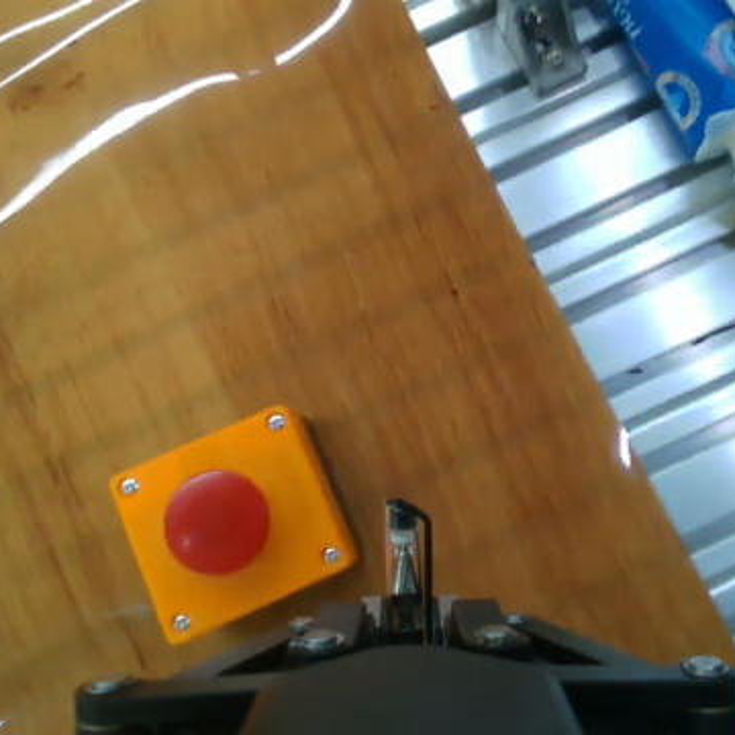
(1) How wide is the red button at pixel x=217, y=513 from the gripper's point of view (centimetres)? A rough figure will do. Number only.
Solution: 4
